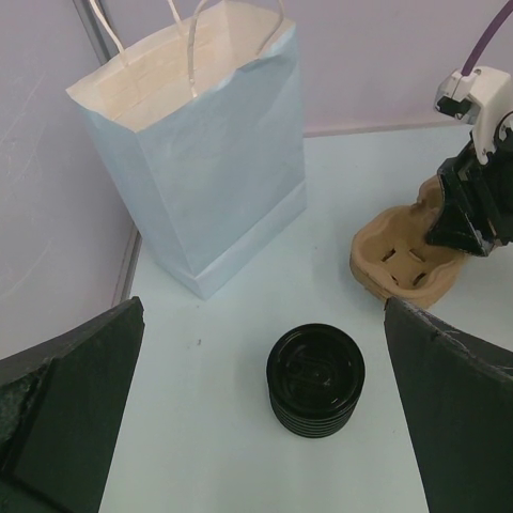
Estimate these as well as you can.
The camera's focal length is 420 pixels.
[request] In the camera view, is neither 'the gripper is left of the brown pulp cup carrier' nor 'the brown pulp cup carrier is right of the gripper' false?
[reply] yes
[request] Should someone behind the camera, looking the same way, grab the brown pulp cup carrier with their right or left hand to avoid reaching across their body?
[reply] right
